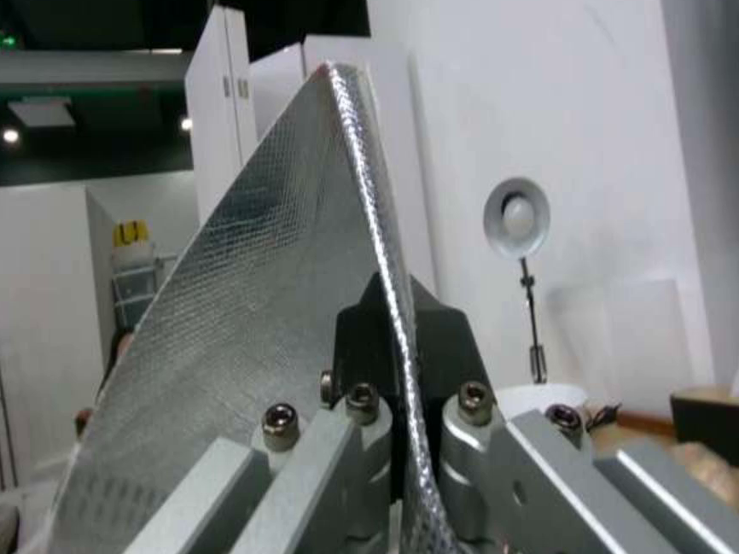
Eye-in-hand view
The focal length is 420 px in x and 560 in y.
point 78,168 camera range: 476.4 centimetres.
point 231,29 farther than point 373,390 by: 129.7 centimetres.
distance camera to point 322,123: 14.7 centimetres.
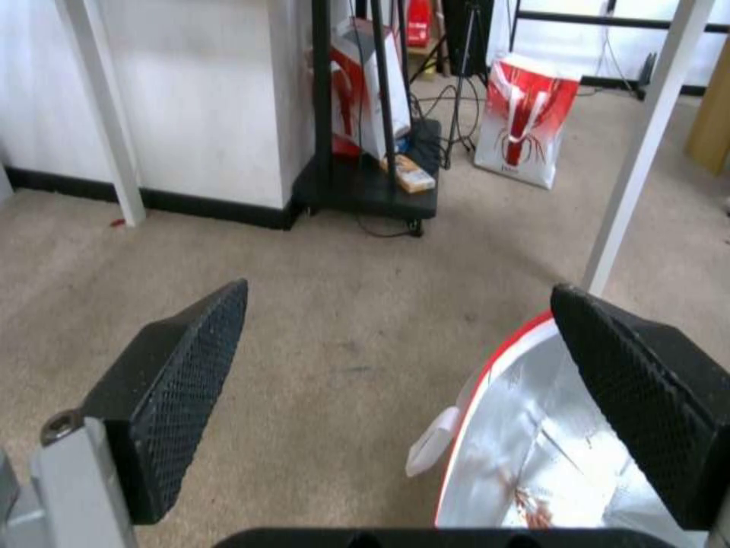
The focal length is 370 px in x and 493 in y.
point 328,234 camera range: 103.9 centimetres.
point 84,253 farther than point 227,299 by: 83.0 centimetres.
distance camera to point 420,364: 72.7 centimetres.
